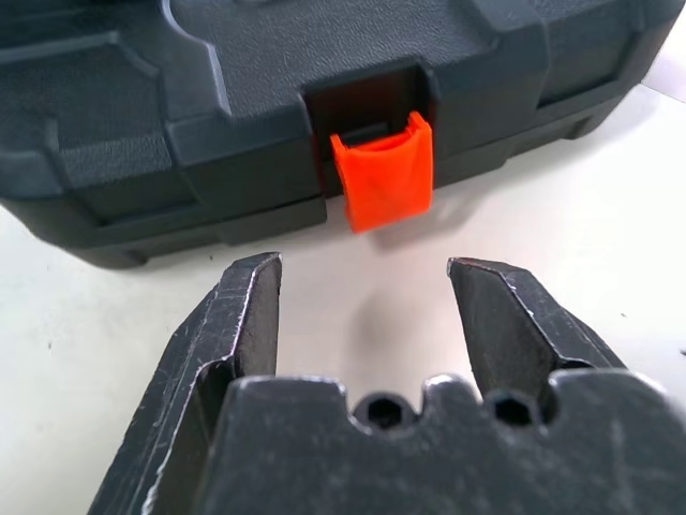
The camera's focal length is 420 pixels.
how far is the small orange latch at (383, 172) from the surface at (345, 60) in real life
Roughly 3.2 cm.
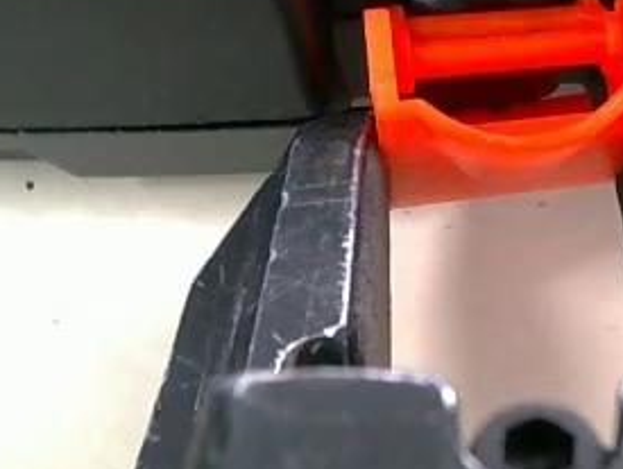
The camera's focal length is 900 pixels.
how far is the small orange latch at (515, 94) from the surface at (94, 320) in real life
Roughly 6.6 cm.
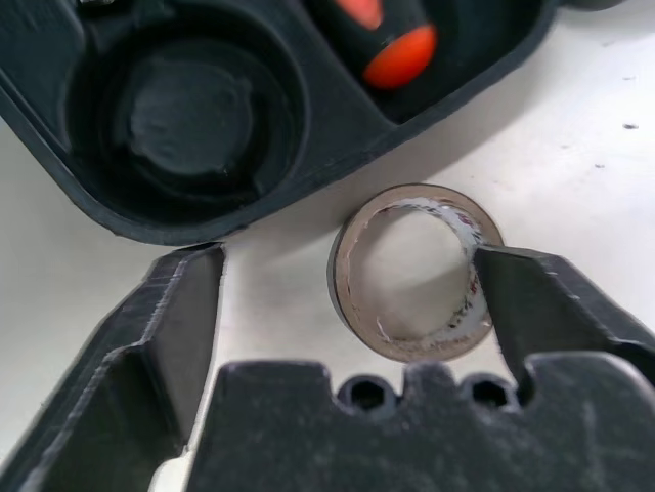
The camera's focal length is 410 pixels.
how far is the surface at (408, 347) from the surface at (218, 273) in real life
Roughly 5.6 cm.
